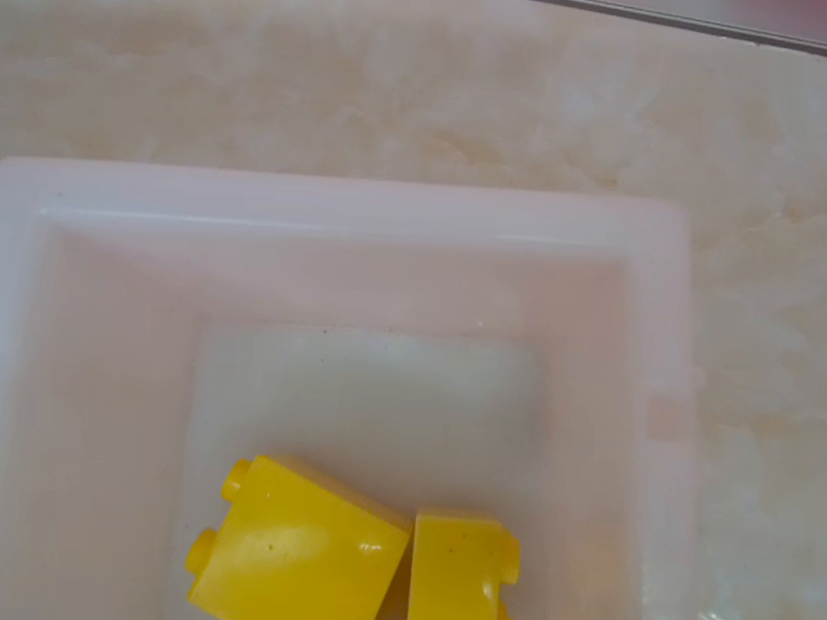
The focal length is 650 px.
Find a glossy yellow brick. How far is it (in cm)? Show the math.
Location: (297, 564)
Edge pixels: (221, 524), (379, 606)
Apparent size = sqrt((379 - 221)^2 + (606 - 524)^2) = 178 px
Physical size: about 3.8 cm
Depth = focal length * physical size / apparent size = 650 * 3.8 / 178 = 13.9 cm
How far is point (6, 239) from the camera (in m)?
0.11
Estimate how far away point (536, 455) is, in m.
0.18
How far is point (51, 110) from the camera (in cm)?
20.5
